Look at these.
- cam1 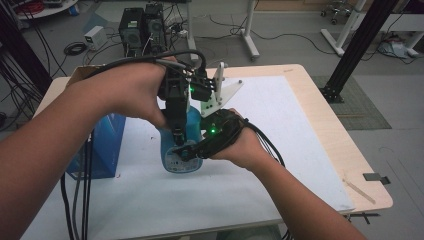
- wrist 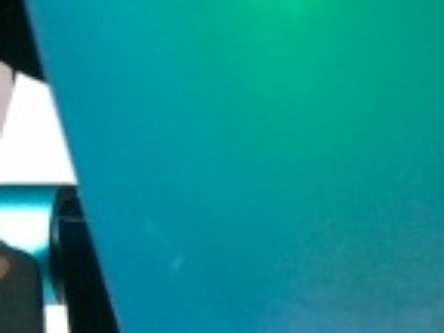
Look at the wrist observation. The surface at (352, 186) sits two inches from the camera.
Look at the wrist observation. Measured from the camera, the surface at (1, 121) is fifty-five inches away.
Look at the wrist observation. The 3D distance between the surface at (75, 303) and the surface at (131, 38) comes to two inches.
